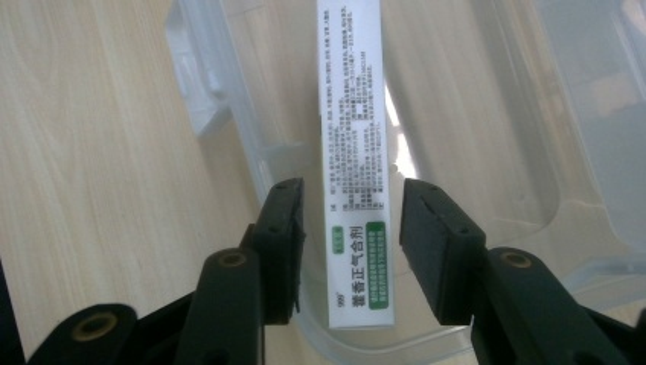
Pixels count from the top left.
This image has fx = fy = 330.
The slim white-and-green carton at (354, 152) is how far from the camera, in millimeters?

139

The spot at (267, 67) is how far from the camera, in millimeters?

240

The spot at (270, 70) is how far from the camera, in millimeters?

240

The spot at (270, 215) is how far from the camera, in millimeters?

84

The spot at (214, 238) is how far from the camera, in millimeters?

237

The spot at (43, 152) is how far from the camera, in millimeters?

240

